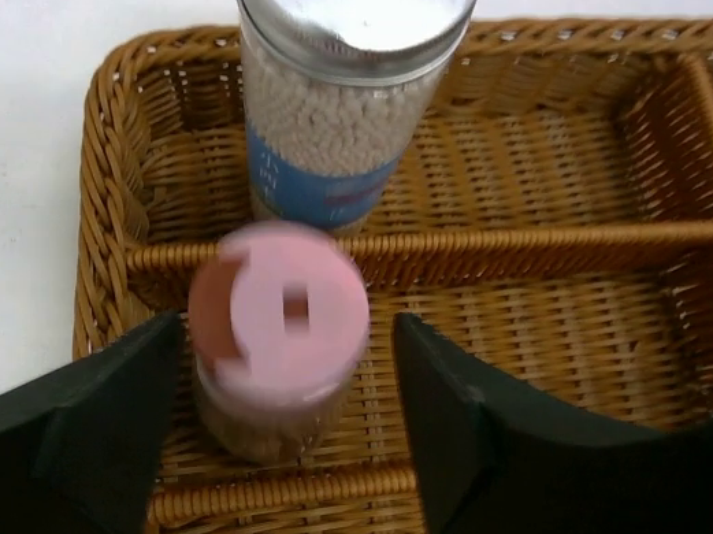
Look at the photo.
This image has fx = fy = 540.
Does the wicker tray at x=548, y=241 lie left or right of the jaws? right
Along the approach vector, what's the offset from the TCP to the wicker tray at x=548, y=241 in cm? 6.2
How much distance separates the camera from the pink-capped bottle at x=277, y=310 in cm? 13.8
